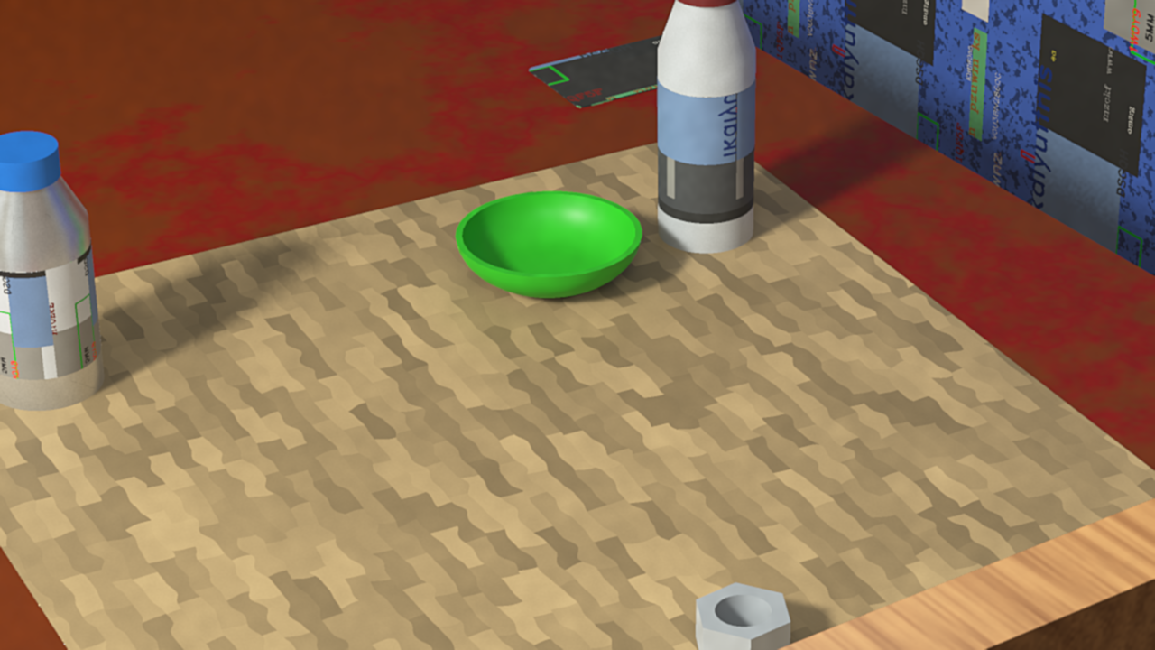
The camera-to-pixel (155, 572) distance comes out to 1.21 m.
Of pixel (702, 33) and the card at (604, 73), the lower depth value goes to pixel (702, 33).
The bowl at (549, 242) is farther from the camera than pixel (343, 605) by 0.24 m.
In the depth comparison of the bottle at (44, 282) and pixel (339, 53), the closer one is the bottle at (44, 282).
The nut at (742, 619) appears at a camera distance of 1.17 m.
